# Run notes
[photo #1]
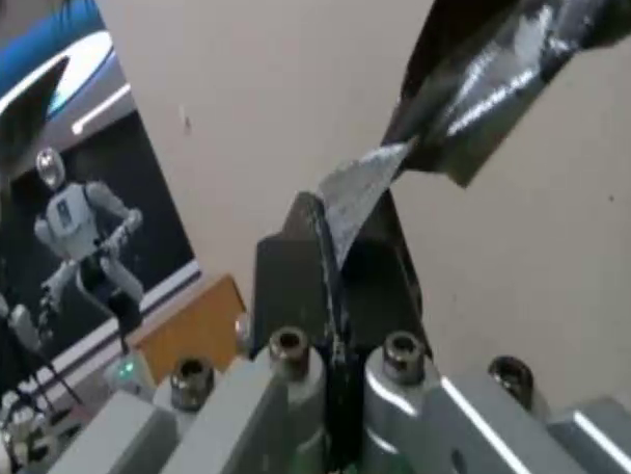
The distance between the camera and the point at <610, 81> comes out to 16 inches.
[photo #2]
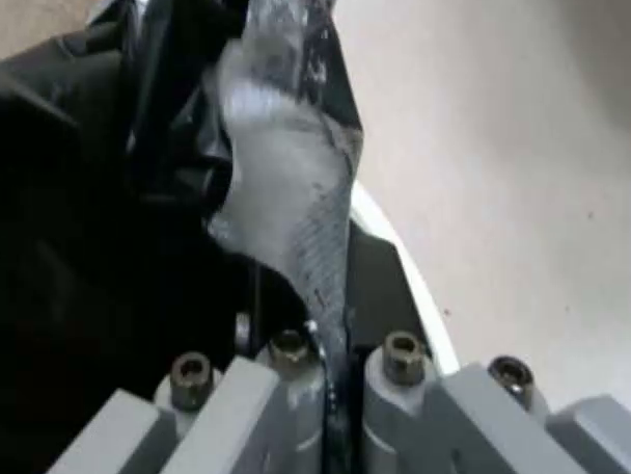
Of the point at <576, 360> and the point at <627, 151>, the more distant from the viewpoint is the point at <576, 360>.
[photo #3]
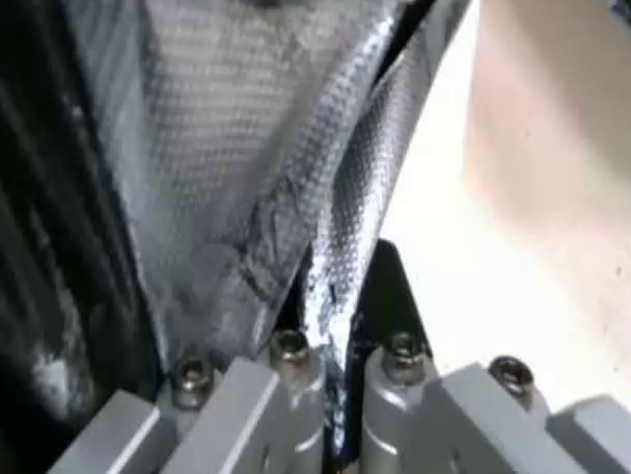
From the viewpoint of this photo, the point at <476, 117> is 18 inches away.
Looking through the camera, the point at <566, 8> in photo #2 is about 14 inches away.
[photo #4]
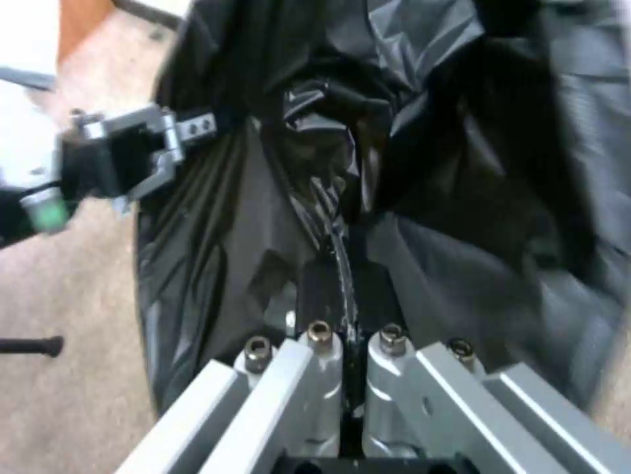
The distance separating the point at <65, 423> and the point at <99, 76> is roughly 36 inches.
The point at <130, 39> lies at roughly 46 inches from the camera.
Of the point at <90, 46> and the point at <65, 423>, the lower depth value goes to the point at <65, 423>.
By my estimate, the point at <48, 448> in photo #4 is 24 inches from the camera.
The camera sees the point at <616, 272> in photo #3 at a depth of 16 inches.
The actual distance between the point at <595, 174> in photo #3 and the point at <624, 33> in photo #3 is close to 3 inches.
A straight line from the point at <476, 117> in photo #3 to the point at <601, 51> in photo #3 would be 4 inches long.
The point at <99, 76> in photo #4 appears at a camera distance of 44 inches.
